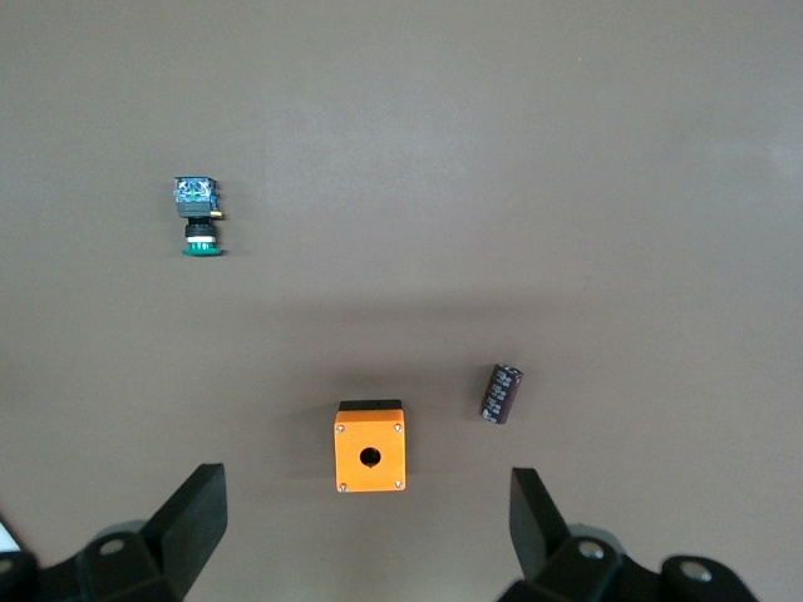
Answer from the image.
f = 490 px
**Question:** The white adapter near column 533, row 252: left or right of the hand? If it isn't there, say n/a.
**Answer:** n/a

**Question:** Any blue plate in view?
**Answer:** No.

**Question:** Where in the image can you see the button? If it isn't there, say n/a.
**Answer:** column 196, row 217

